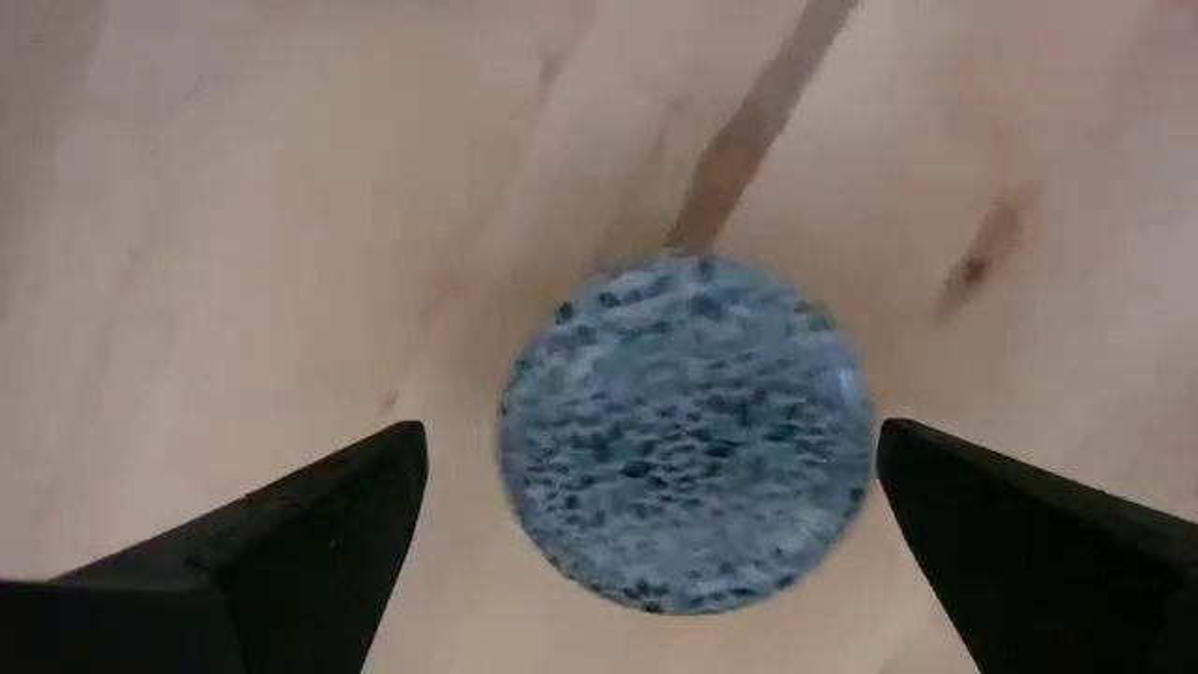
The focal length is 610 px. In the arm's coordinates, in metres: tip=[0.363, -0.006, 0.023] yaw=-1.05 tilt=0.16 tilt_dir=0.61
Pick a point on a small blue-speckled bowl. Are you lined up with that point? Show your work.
Small blue-speckled bowl: pixel (684, 435)
Going straight down, the gripper lands at: (660, 448)
Offset right in the picture ≈ 0.002 m
Offset up in the picture ≈ 0.008 m
Picture right, in the arm's axes = (cos(yaw), sin(yaw)) = (cos(-1.05), sin(-1.05)) = (0.498, -0.867)
Picture up, in the arm's axes = (-sin(yaw), cos(yaw)) = (0.867, 0.498)
Move = offset right · picture right + offset up · picture up = 0.002 · (0.498, -0.867) + 0.008 · (0.867, 0.498) = (0.008, 0.002) m
New position = tip + move = (0.363, -0.006) + (0.008, 0.002) = (0.371, -0.004) m
Length of the move = √(0.008² + 0.002²) = 0.008 m
Lined up (within 0.02 m)? 0.008 < 0.02, so yes
